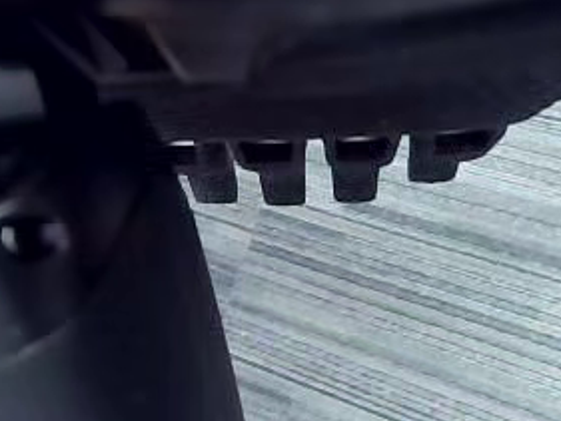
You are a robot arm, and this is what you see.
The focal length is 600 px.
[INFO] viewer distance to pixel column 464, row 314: 58.1 cm
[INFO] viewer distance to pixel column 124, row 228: 6.3 cm
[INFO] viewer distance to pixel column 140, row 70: 6.3 cm
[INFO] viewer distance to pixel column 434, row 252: 59.8 cm
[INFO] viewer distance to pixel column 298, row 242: 64.8 cm
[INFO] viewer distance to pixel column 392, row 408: 59.2 cm
